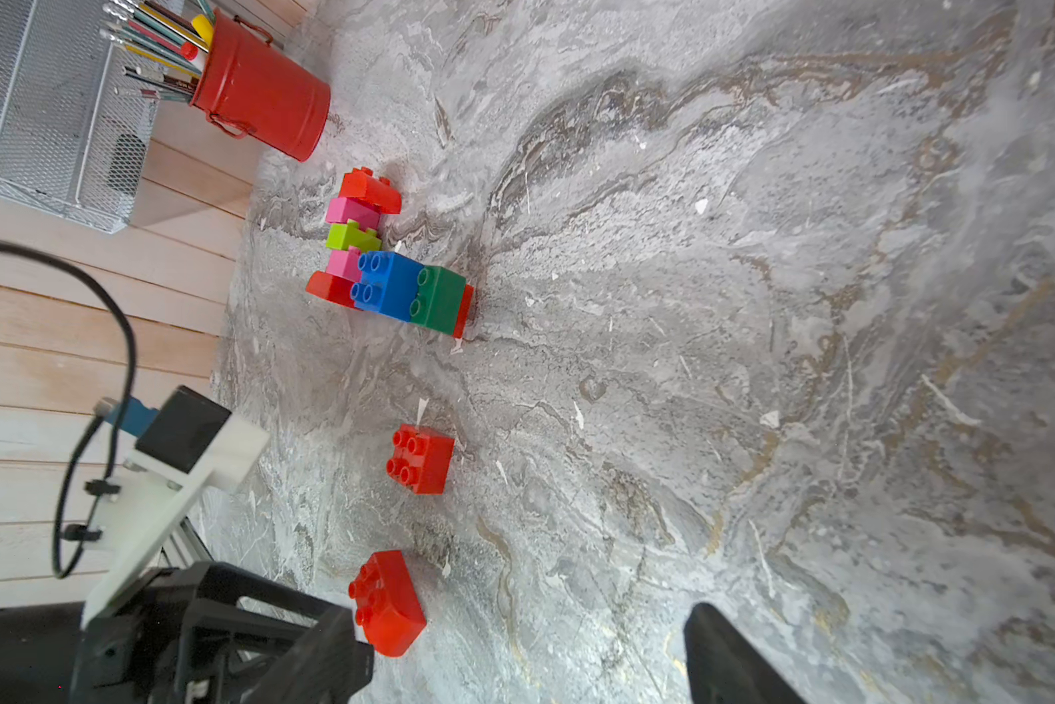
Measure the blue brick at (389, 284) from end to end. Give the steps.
True size ≈ 3.5 cm
Edge pixels: (361, 277), (417, 291)
Size in the image = √((417 - 361)² + (291 - 277)²) = 58 px
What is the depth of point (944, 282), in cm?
13.2
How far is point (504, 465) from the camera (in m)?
0.242
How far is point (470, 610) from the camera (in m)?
0.241
